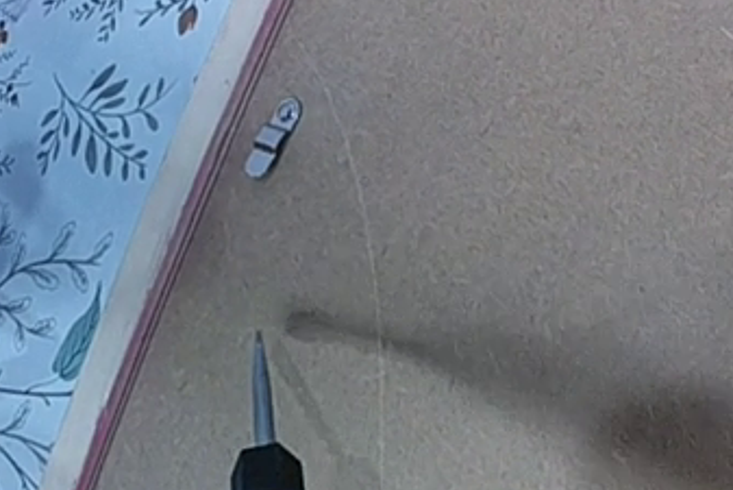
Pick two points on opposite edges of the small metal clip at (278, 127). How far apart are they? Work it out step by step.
Physical size ~ 2.4 cm
Edges: (250, 176), (295, 99)
Size in pixels = sqrt((295 - 250)**2 + (176 - 99)**2) = 89 px
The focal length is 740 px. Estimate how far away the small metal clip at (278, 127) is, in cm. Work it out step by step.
Depth = focal length * physical size / size in pixels = 740 * 2.4 / 89 = 20.0 cm
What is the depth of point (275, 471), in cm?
12.1
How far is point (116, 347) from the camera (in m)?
0.21
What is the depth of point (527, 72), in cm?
16.0
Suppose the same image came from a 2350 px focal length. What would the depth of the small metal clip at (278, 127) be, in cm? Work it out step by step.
Depth = focal length * physical size / size in pixels = 2350 * 2.4 / 89 = 63.4 cm
